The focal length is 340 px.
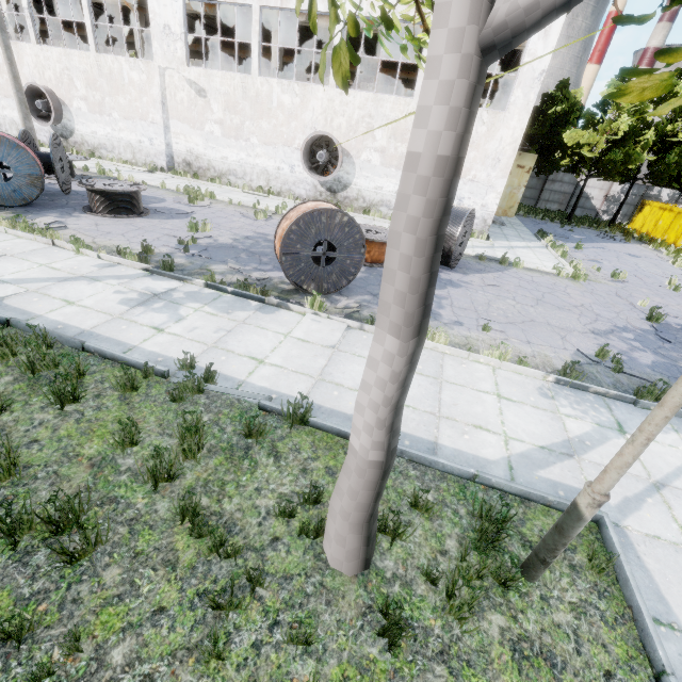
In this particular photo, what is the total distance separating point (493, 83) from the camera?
26141mm

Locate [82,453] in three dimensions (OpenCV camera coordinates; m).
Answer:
(-2.91, 1.26, 3.83)

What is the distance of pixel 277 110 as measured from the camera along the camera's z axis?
17375mm

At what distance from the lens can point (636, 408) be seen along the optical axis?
20.5 ft

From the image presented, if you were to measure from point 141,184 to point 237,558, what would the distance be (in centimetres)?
1376

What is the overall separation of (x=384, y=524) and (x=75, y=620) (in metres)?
2.63

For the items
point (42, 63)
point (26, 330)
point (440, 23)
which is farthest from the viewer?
point (42, 63)

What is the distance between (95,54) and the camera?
61.4 feet

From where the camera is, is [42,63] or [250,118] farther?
[42,63]

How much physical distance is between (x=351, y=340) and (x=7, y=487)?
5.14 metres

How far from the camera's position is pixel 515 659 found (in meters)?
2.81

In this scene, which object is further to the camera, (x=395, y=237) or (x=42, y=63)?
(x=42, y=63)

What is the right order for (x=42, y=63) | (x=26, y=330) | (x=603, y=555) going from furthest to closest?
1. (x=42, y=63)
2. (x=26, y=330)
3. (x=603, y=555)

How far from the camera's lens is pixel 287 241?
297 inches

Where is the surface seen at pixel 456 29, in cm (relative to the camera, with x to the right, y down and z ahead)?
(43, -117, 128)

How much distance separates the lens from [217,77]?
17.5m

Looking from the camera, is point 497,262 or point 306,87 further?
point 306,87

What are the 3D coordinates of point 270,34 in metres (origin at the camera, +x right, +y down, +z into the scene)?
(-6.05, -26.17, 29.12)

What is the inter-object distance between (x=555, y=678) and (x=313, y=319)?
235 inches

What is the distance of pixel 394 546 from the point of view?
3.46 metres

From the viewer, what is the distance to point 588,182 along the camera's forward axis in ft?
109

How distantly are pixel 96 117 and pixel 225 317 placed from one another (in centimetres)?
2229

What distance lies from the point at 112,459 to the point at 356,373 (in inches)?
142
